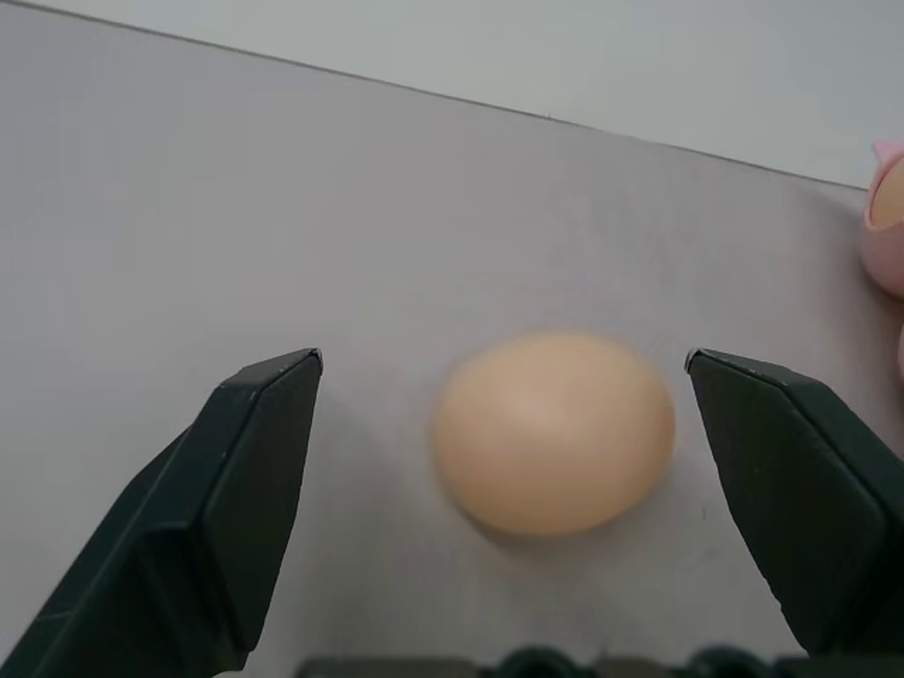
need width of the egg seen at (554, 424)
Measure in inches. around 1.8in
